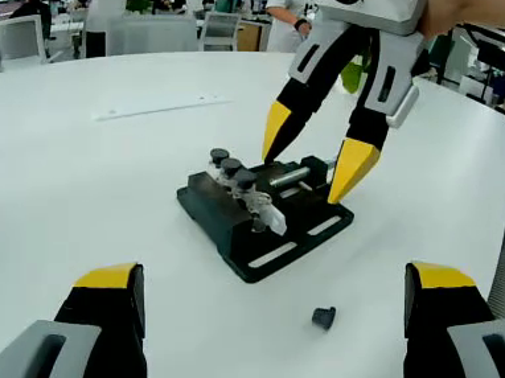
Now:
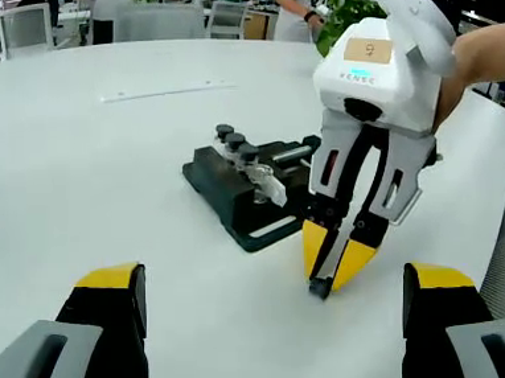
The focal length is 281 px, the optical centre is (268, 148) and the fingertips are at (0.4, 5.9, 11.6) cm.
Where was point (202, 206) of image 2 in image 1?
[199, 235]
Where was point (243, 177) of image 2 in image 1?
[241, 205]
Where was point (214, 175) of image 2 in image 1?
[210, 202]
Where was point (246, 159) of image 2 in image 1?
[243, 186]
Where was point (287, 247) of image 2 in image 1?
[287, 275]
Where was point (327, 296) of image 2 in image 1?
[330, 326]
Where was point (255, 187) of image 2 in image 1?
[253, 216]
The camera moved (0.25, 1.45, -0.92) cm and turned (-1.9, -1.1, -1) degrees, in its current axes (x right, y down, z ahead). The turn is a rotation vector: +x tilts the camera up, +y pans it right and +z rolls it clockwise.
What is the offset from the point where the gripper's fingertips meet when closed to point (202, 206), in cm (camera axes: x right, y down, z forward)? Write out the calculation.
Same point in image 1: (199, 235)
Lens distortion: too large to triangulate
Depth ≈ 27.0 cm
Right of the camera ≈ -6.5 cm
Down from the camera ≈ 5.8 cm
Offset = (right, down, depth) − fingertips = (-6.5, 5.8, 27.0) − (0.4, 5.9, 11.6) = (-6.9, -0.1, 15.4) cm
Between the fingers? no
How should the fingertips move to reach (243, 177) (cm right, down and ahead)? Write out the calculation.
Same point in image 1: (241, 205)
Lens distortion: small
Without the rotation = (241, 205) rotated by (1.9, 1.1, 1) degrees = (246, 195)
Parallax in y = 195 − 177 = 18 px
Pixels from centre = 195 − 148 = 47 px
Depth = (focal length × move down − pixels from centre × move ahead) / parallax = (281 × 1.45 − 47 × (-0.92)) / 18 = (407.45 − (-43.24)) / 18 = 450.69 / 18 = 25.0 cm
Right of the camera = (x − centre x) × depth / focal length = (243 − 268) × 25.0 / 281 = -2.2 cm
Down from the camera = (y − centre y) × depth / focal length = (177 − 148) × 25.0 / 281 = 2.6 cm
Offset = (right, down, depth) − fingertips = (-2.2, 2.6, 25.0) − (0.4, 5.9, 11.6) = (-2.6, -3.3, 13.4) cm
Between the fingers? no
